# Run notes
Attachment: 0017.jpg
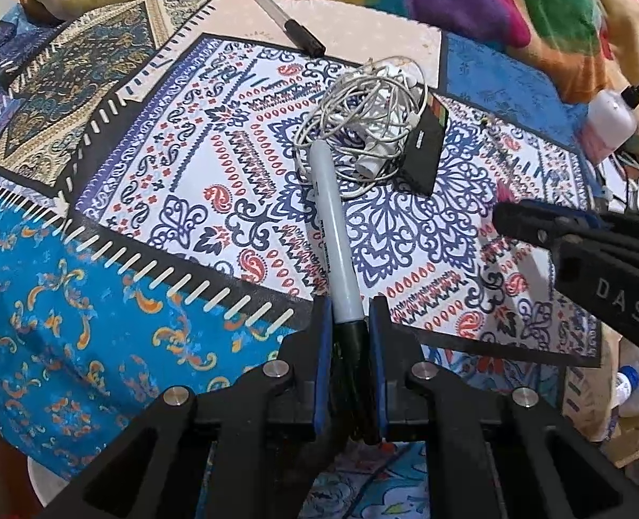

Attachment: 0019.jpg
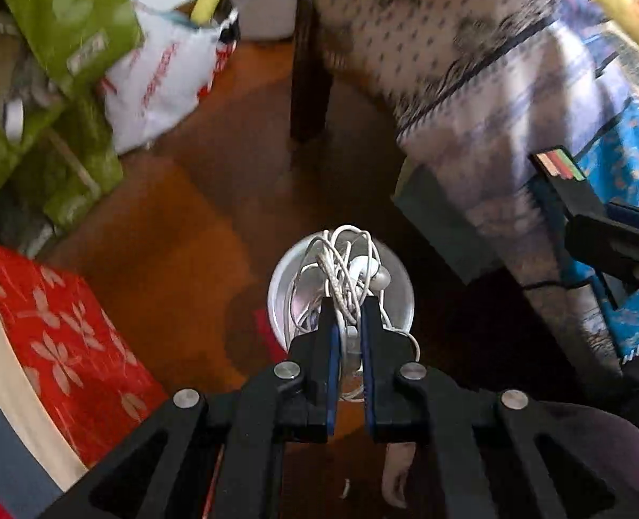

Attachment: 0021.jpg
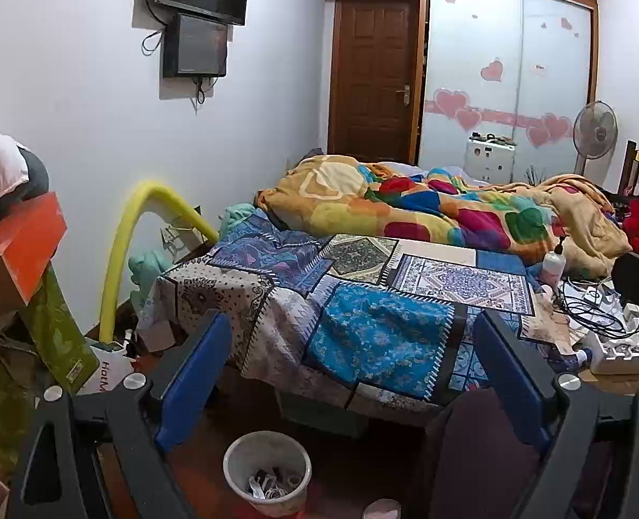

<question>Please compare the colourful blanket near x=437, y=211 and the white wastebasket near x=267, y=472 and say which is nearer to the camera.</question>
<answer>white wastebasket</answer>
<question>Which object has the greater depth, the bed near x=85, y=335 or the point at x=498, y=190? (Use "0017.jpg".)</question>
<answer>point at x=498, y=190</answer>
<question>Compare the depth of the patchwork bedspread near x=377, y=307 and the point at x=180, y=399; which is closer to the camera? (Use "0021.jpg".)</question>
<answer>point at x=180, y=399</answer>
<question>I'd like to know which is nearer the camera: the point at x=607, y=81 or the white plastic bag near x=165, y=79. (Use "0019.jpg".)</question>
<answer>point at x=607, y=81</answer>
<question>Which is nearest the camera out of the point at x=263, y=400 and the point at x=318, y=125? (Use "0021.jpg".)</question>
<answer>point at x=263, y=400</answer>
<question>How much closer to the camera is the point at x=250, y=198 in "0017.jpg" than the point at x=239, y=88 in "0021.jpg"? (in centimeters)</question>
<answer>158.0</answer>
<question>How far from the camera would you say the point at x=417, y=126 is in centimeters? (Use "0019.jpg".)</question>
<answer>26.5</answer>
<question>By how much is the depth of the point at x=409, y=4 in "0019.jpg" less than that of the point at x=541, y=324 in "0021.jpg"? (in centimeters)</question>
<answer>32.3</answer>
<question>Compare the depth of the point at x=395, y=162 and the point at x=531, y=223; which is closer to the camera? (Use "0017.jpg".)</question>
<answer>point at x=531, y=223</answer>
